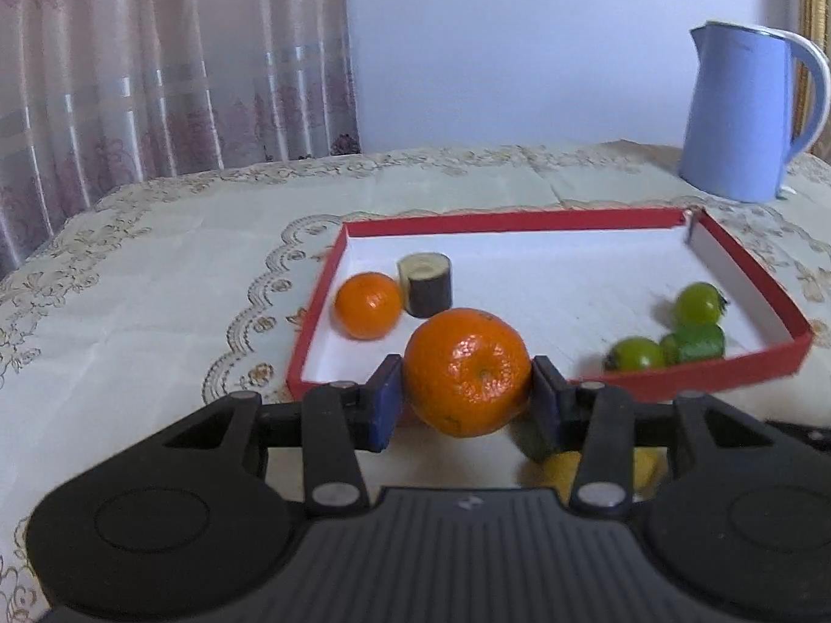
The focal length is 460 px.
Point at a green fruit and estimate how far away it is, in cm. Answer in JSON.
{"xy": [699, 304], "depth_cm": 27.4}
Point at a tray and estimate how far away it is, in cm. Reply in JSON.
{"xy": [578, 279], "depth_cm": 34.8}
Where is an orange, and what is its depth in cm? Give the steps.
Location: (467, 364)
Endpoints: (402, 372), (530, 372)
Size in the image = 530 - 402 = 128 px
Physical size ≈ 3.9 cm
Depth = focal length * physical size / size in the image = 460 * 3.9 / 128 = 14.0 cm
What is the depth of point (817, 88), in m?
0.429
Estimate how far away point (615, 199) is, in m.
0.502
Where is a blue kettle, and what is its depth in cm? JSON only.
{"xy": [740, 144], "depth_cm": 49.2}
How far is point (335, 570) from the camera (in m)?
0.044
